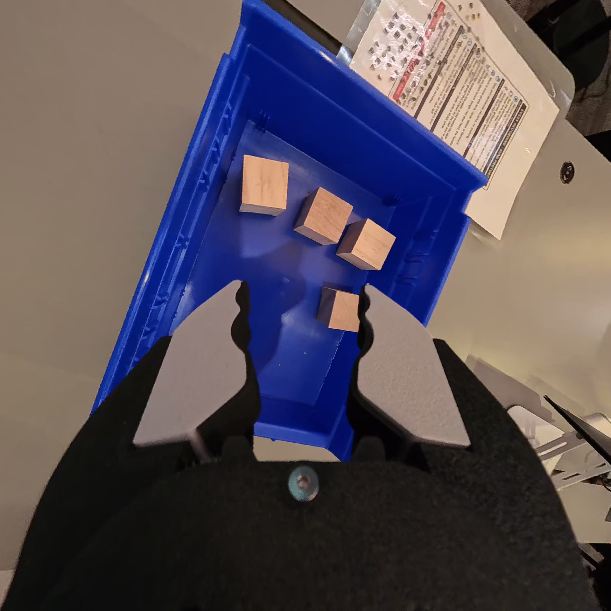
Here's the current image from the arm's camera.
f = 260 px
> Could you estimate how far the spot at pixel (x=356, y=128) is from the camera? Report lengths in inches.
approximately 8.2 in
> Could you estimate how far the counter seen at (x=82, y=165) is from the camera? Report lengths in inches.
approximately 8.4 in
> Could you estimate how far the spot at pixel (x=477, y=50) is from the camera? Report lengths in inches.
approximately 12.0 in
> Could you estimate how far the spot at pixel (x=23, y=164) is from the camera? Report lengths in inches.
approximately 8.0 in
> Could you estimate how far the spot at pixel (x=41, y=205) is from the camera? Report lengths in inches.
approximately 8.3 in
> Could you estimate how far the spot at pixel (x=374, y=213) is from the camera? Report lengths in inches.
approximately 11.7 in
